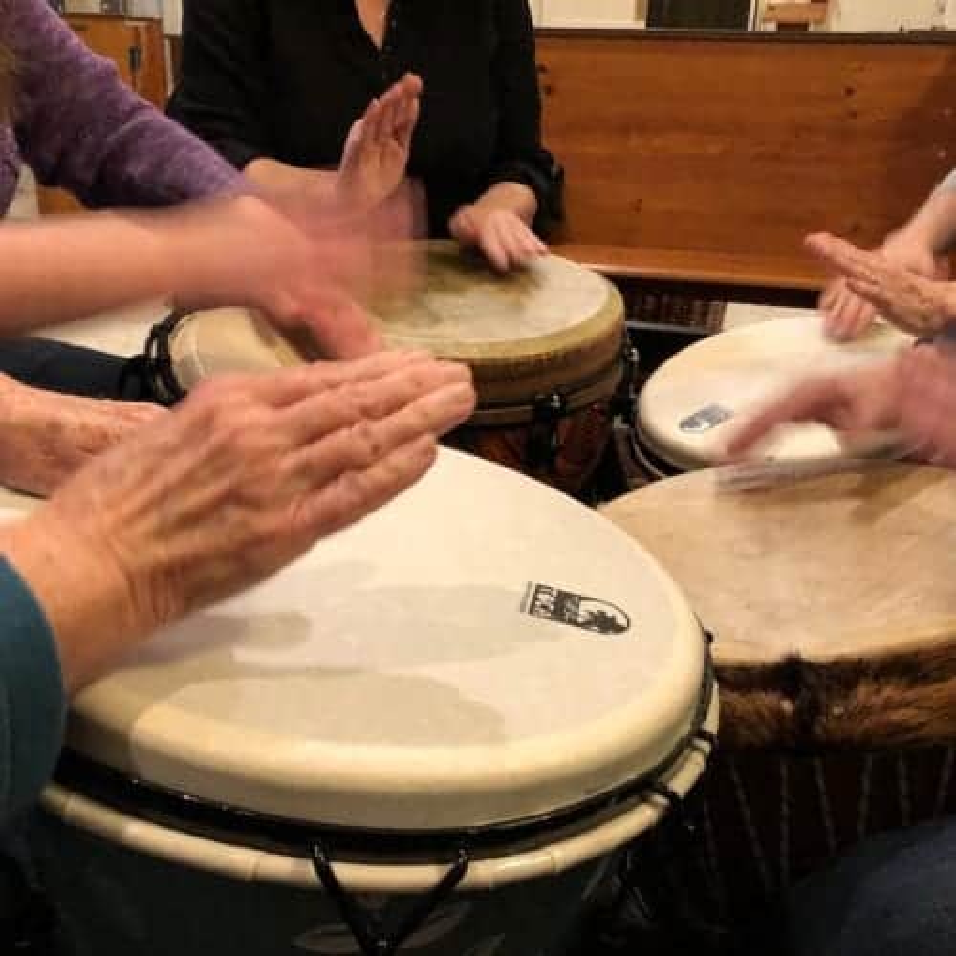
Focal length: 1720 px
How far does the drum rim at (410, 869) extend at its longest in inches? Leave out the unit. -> 13.3
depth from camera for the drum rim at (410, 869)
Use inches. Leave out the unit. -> 36.0
